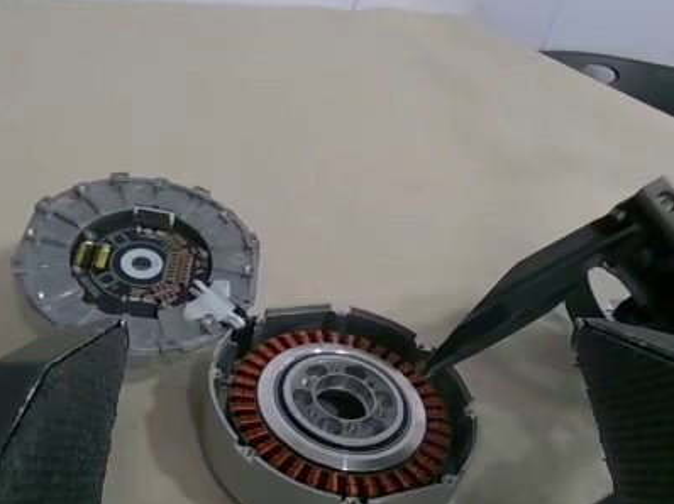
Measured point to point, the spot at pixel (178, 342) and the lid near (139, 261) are 3.5 cm apart.
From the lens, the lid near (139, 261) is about 22.5 cm away.
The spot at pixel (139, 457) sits 20.8 cm from the camera.
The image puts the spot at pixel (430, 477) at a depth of 19.9 cm.
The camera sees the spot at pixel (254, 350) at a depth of 22.3 cm.
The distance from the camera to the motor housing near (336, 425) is 20.4 cm.
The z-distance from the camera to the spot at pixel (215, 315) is 21.3 cm.
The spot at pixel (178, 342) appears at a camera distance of 20.7 cm.
